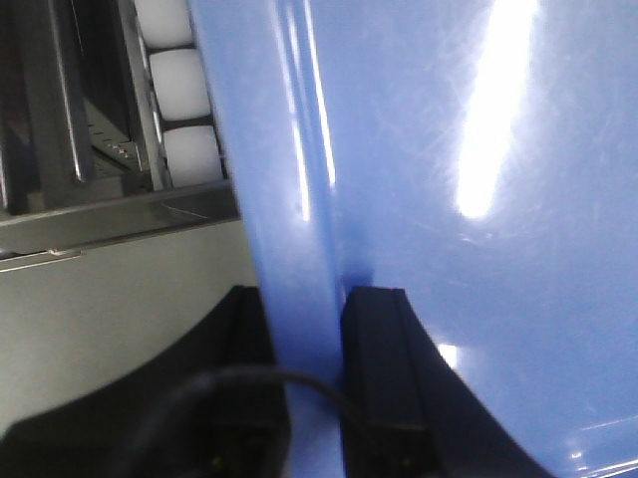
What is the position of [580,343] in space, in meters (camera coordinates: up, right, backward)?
(-0.038, 0.083, -0.151)

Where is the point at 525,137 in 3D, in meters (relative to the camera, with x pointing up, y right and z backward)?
(0.020, 0.056, -0.127)

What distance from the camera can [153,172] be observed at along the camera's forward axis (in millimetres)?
235

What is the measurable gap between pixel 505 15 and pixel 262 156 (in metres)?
0.07

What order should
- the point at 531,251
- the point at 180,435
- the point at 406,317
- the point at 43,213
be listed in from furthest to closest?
the point at 43,213 → the point at 531,251 → the point at 406,317 → the point at 180,435

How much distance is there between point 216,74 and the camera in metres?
0.08

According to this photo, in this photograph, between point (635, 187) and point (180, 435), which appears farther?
point (635, 187)

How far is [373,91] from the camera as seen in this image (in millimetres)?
117

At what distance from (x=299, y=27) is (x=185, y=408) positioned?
8.1 centimetres

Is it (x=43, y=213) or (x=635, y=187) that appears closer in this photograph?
(x=635, y=187)

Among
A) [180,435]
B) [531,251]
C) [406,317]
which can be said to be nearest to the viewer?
[180,435]

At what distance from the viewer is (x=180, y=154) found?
0.23 meters

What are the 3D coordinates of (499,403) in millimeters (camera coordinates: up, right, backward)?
(-58, 59, -153)

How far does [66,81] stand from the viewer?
0.23 m

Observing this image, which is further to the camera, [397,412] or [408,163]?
[408,163]

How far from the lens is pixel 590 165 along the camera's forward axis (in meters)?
0.13

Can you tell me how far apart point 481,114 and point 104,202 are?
174 mm

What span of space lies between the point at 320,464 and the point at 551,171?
0.307 ft

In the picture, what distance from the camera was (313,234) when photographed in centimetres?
8.5

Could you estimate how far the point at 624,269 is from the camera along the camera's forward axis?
146 mm

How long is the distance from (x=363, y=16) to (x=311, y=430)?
0.09 m

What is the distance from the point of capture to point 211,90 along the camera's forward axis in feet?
0.26

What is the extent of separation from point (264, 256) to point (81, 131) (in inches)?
7.06
